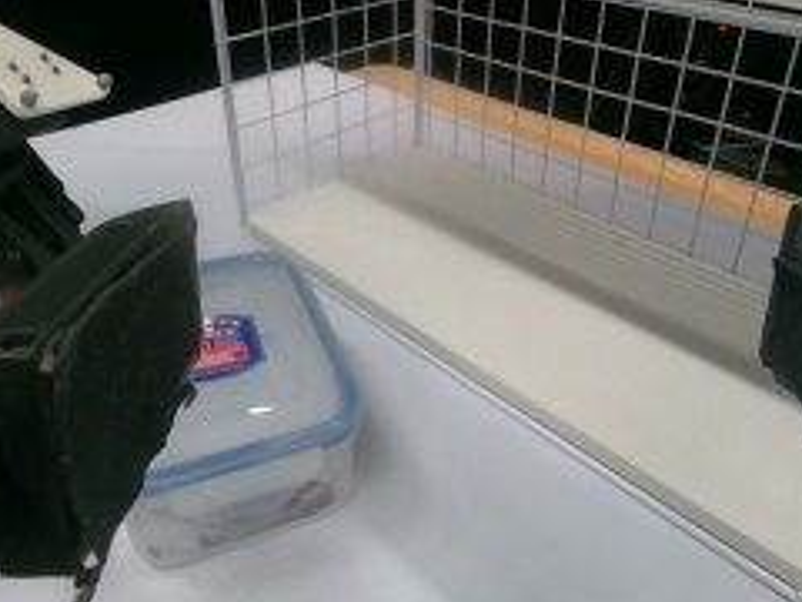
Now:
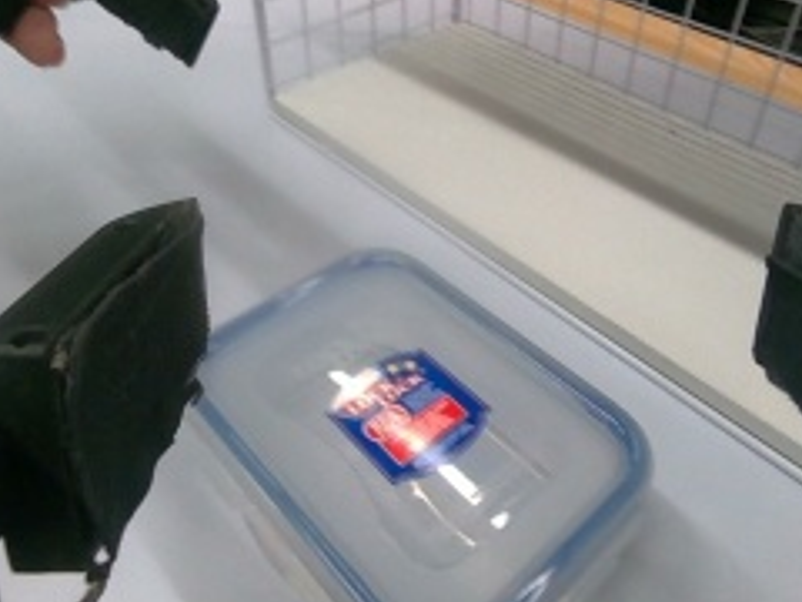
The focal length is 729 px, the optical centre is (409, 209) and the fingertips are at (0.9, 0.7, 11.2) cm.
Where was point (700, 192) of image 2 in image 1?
[642, 297]
